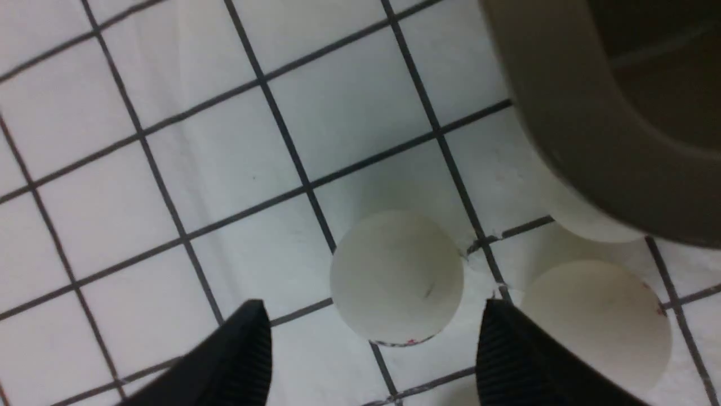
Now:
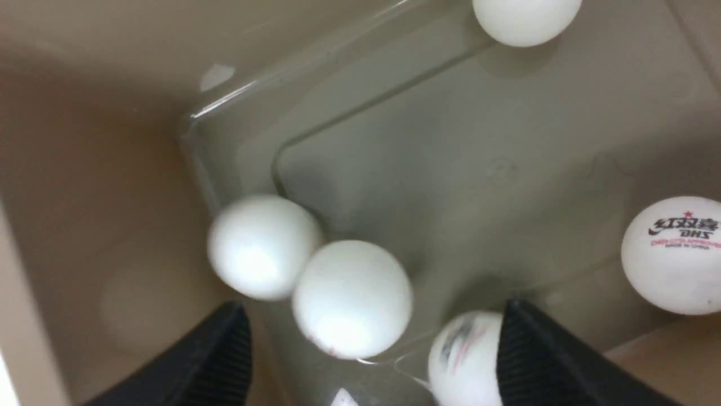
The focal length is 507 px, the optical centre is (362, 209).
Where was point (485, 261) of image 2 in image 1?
out of view
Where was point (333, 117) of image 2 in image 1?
out of view
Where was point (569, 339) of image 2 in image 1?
on the gripper
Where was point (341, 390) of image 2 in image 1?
out of view
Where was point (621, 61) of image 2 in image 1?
out of view
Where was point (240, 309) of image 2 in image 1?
on the gripper
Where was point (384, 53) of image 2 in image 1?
out of view
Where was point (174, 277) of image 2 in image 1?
out of view
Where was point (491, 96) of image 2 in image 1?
out of view
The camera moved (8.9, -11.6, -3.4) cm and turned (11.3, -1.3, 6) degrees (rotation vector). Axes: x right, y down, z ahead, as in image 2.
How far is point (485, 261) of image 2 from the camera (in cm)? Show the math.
Same point in image 1: out of view, so can't triangulate
Depth by eye ≈ 19.4 cm
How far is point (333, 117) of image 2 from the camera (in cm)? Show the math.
Same point in image 1: out of view, so can't triangulate
Depth by eye ≈ 20.7 cm
